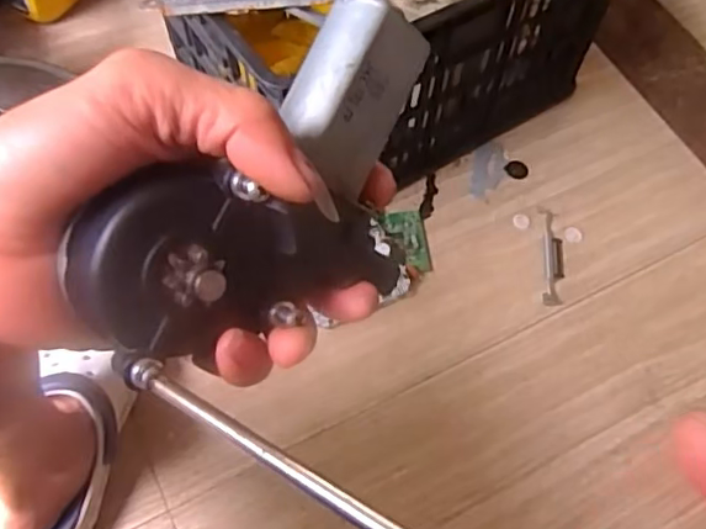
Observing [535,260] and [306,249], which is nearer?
[306,249]

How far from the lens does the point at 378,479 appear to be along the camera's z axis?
73.2cm

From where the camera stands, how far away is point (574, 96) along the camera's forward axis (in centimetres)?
97.2

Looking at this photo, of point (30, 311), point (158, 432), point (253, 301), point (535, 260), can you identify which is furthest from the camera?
point (535, 260)

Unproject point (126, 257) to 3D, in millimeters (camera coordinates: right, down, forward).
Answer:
(-66, -2, 207)

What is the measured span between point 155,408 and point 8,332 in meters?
0.567

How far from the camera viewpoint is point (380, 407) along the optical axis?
2.474 ft

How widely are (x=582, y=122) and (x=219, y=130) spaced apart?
0.843 m

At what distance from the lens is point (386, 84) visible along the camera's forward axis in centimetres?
23.4

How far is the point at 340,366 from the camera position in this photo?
77.3 cm

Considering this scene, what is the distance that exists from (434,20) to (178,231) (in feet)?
1.686

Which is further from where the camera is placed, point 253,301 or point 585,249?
point 585,249

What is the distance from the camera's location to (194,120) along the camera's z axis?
0.198 metres

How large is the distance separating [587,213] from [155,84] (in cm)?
76.3

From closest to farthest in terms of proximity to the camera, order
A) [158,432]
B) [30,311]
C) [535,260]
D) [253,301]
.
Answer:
[30,311] → [253,301] → [158,432] → [535,260]

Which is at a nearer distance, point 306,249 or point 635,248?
point 306,249

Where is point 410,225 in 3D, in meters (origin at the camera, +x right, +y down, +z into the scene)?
(0.072, -0.049, 0.867)

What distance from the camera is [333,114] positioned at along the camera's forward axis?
22.7 cm

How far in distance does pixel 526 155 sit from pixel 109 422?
1.985 feet

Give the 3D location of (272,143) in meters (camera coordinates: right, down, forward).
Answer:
(-0.023, -0.034, 0.200)

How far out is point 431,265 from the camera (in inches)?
33.05

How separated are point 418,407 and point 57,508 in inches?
14.26

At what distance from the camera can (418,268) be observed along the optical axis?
83.6cm
